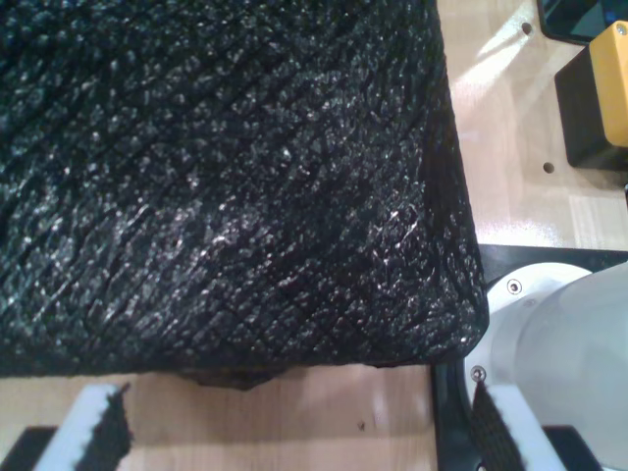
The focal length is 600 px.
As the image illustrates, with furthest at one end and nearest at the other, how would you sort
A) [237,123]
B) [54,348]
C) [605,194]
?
[605,194]
[237,123]
[54,348]

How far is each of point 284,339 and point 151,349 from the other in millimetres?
45

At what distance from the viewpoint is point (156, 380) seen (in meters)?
0.292

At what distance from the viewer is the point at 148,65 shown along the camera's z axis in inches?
9.17

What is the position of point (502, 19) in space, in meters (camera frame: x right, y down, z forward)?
(0.126, -0.148, 0.404)

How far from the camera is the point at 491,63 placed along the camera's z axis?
0.393 metres

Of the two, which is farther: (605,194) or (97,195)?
(605,194)

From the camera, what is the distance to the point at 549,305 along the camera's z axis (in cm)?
31.4

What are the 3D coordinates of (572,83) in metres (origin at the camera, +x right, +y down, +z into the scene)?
(0.162, -0.098, 0.381)

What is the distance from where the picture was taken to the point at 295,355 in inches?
8.39

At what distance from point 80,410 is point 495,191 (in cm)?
30.3

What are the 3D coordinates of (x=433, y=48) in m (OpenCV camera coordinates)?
(0.055, -0.090, 0.283)

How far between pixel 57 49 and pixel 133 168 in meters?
0.057

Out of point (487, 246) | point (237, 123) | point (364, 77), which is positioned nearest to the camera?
point (237, 123)

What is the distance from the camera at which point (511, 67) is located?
396 mm

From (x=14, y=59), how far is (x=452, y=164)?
0.585 ft

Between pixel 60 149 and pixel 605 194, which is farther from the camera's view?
pixel 605 194

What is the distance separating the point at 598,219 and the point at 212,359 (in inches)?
10.96

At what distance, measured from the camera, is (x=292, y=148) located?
234mm

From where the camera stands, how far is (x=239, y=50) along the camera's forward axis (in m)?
0.244

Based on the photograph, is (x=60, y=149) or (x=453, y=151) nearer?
(x=60, y=149)

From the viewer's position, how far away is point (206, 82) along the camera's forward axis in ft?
0.772

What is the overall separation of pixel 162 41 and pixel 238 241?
0.088 m
